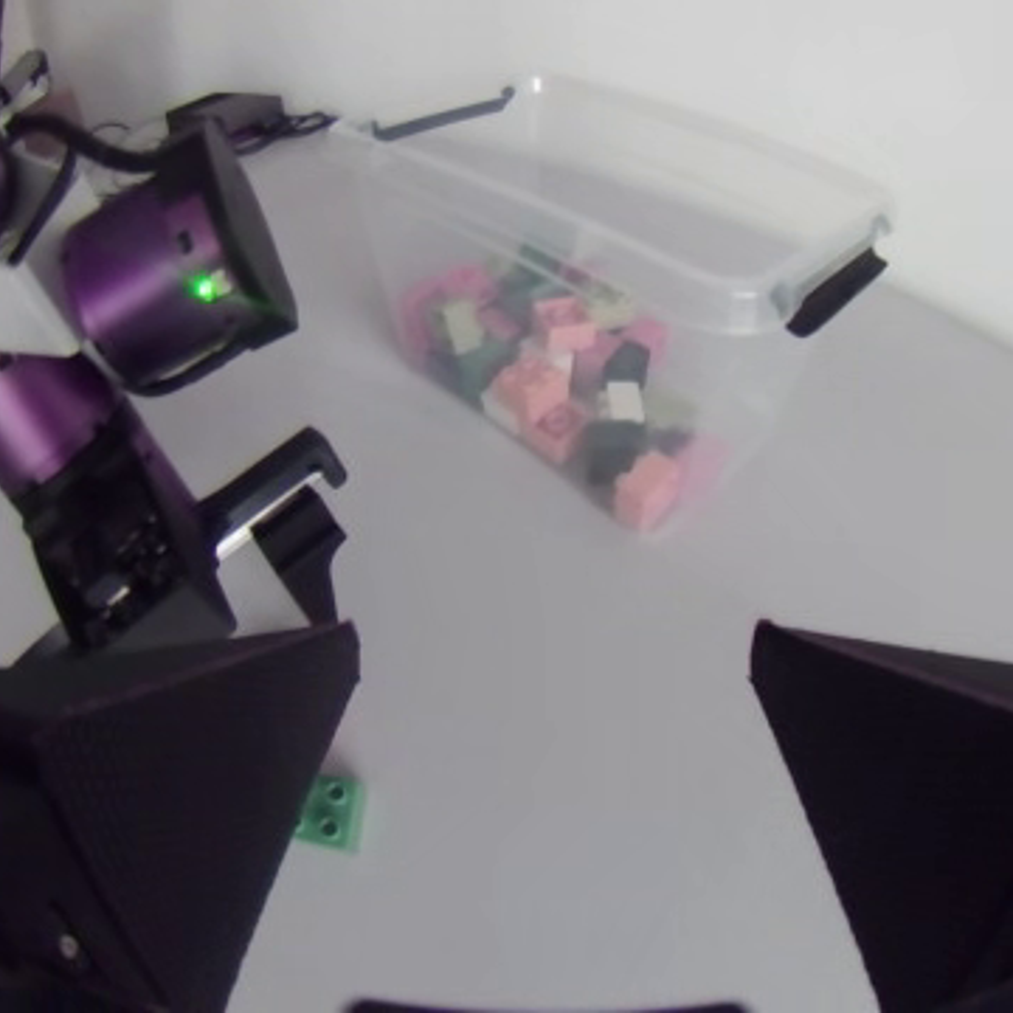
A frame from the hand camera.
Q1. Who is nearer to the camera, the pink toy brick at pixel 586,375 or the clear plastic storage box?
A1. The clear plastic storage box.

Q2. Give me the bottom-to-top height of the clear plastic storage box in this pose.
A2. About 17.7 centimeters.

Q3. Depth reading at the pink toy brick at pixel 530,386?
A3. About 34.3 centimeters.

